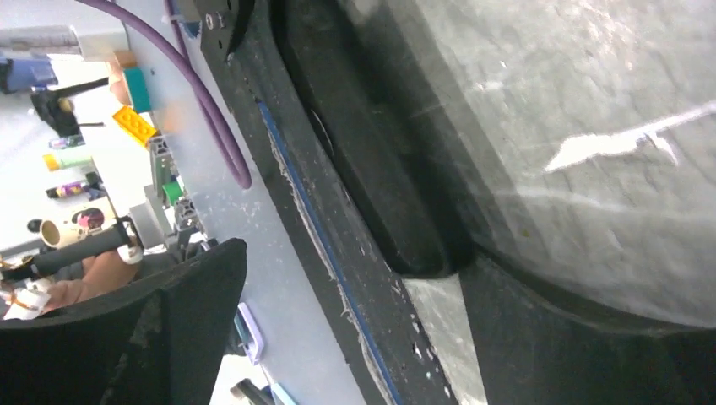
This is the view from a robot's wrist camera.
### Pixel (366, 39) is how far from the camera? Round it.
15 cm.

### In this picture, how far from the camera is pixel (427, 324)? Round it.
19 cm.

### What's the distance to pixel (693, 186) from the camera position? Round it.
8 cm.

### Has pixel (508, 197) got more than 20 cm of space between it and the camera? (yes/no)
No.

